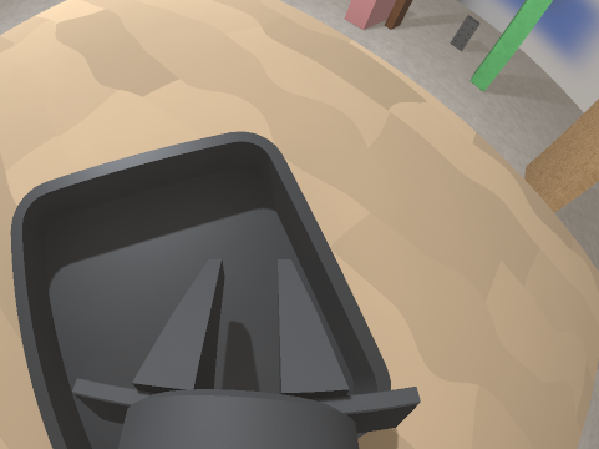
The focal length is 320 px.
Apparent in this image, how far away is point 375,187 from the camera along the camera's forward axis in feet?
0.70

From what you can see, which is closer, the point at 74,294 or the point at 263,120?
the point at 74,294

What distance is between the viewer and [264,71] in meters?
0.24

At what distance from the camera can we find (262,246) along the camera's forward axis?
0.17 metres

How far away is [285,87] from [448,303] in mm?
200

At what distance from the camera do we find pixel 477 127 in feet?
5.04

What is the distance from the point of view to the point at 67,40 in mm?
208

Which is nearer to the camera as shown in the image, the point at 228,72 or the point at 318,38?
the point at 228,72

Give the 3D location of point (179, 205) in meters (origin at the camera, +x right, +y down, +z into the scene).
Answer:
(-0.066, -0.011, 0.167)

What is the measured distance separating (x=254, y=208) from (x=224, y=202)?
0.02 meters

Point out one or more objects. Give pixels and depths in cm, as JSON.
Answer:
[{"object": "tray", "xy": [141, 262], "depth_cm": 14.7}]

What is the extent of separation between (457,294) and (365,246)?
7.5 centimetres

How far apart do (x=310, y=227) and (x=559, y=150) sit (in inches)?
68.67

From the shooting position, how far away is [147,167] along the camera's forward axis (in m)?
0.15

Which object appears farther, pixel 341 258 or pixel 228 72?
pixel 228 72

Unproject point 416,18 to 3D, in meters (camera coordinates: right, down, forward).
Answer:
(1.004, -1.683, 2.108)

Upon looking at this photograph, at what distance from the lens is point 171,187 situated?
17.0 cm

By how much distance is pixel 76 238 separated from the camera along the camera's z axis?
0.14m
